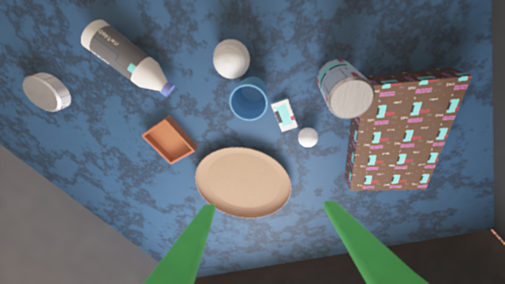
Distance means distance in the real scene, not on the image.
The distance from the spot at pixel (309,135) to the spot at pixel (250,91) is 16 centimeters.
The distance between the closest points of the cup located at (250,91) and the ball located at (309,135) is 11 centimeters.
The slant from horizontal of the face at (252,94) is 0°.
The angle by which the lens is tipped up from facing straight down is 34°.
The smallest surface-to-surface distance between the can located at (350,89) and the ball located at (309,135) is 8 centimeters.
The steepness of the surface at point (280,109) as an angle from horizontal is 0°.
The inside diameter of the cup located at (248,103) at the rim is 6 centimeters.
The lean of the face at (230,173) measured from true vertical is 90°.
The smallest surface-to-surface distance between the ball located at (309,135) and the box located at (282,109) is 1 centimeter.
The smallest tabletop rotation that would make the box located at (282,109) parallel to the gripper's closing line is 68°.
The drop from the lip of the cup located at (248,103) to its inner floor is 8 centimeters.
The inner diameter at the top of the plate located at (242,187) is 26 centimeters.
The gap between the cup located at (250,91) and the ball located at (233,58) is 1 centimeter.
